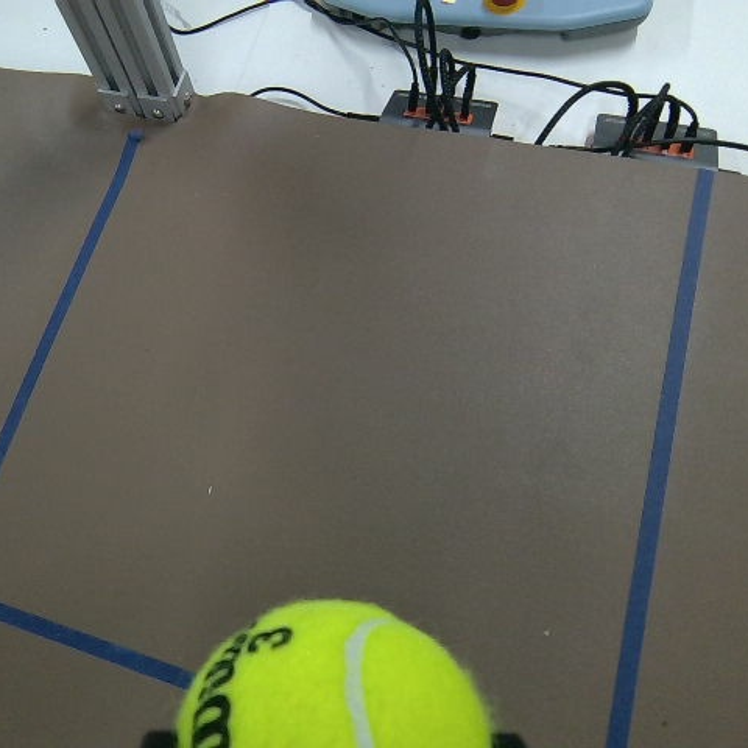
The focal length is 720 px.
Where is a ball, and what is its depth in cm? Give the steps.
Position in the image: (326, 673)
Edges: (198, 673), (466, 673)
Apparent size = 466 − 198 = 268 px
Physical size ≈ 5.4 cm
Depth = focal length × physical size ÷ apparent size = 720 × 5.4 ÷ 268 = 14.5 cm
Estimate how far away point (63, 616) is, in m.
0.43
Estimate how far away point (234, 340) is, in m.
0.48
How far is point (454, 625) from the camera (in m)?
0.40
